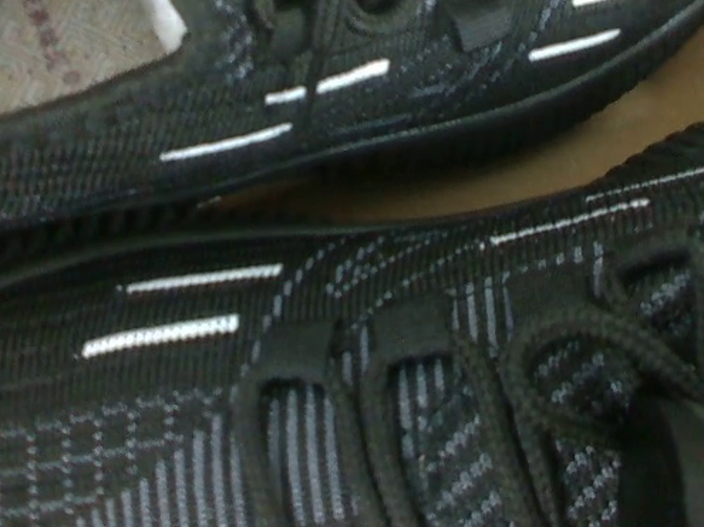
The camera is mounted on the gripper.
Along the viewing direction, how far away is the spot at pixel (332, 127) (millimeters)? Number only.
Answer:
162
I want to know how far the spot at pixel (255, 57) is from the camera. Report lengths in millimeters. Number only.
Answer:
136
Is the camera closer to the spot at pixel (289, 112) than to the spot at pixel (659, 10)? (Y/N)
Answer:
Y
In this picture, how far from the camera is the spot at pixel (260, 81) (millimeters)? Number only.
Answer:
141
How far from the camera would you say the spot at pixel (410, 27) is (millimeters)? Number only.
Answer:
149
